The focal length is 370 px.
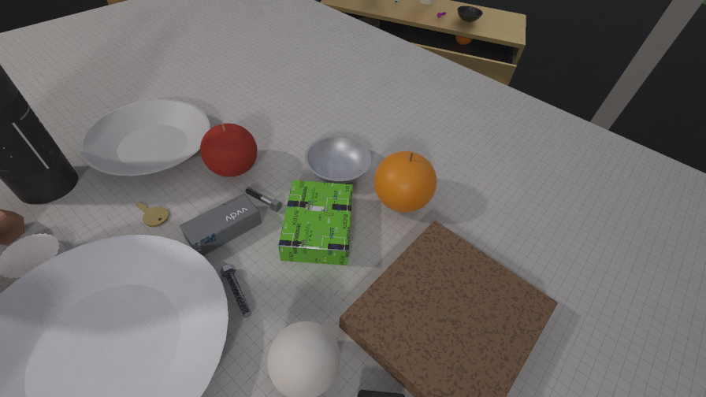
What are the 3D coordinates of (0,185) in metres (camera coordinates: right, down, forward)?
(-0.403, -0.015, 0.420)

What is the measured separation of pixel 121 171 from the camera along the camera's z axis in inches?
16.68

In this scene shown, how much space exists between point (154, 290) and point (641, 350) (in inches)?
18.10

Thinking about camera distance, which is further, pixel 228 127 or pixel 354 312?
pixel 228 127

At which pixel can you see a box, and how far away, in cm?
[317,223], 37.9 cm

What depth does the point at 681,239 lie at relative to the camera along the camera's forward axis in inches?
17.11

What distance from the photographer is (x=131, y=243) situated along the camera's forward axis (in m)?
0.357

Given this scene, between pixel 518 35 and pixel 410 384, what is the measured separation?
4.752 feet

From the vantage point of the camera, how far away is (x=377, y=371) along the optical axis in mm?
315

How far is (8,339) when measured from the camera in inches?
11.84

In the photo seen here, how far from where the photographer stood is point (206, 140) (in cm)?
41.4

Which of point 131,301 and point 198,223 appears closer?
point 131,301

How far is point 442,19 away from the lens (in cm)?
142.9

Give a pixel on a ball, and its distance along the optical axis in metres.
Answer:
(303, 360), 0.264 metres

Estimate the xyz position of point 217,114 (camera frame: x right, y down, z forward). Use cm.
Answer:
(-19.7, -12.1, 53.1)

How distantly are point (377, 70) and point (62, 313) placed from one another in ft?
1.784

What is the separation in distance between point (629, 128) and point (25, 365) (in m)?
2.323

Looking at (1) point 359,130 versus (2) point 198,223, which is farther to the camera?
(1) point 359,130

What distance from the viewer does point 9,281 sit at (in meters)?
0.345

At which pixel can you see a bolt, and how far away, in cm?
(265, 199), 41.9 cm
